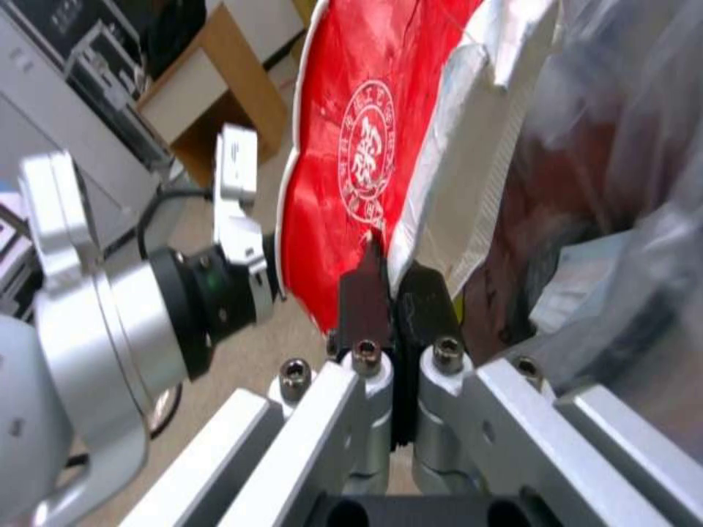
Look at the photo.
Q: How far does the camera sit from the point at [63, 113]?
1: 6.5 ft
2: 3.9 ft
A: 1
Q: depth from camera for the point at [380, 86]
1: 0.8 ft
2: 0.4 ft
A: 2
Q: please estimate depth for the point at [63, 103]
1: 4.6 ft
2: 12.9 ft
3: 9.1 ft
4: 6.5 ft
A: 4
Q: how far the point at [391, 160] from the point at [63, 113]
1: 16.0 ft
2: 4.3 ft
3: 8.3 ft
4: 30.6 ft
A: 3
